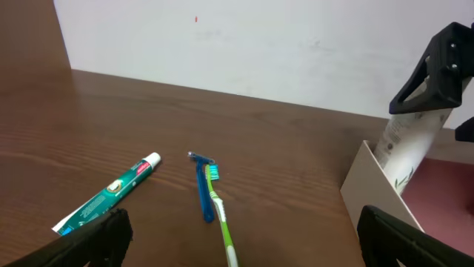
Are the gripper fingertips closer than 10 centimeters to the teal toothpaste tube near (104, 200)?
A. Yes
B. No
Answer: B
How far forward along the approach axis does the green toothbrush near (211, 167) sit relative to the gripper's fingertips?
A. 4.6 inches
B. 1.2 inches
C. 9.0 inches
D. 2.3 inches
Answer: C
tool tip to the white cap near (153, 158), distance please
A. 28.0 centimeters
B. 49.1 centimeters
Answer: A
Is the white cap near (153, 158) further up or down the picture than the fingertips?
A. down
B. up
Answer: B
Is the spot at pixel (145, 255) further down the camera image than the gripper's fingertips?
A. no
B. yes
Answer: B
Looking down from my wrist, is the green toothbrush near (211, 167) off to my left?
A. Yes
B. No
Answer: A
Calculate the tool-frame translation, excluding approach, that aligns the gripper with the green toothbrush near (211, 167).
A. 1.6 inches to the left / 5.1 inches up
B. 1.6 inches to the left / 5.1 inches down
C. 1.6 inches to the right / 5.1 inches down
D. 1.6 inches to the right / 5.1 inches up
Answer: B
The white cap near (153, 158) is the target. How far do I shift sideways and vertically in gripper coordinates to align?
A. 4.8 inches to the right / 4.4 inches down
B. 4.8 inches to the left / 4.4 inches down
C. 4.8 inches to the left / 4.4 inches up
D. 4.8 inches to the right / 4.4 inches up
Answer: B
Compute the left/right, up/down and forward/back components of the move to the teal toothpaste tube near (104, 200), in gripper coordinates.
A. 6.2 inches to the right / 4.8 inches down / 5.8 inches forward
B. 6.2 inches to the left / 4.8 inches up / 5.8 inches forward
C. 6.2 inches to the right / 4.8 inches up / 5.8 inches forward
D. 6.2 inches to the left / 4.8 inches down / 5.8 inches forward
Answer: D
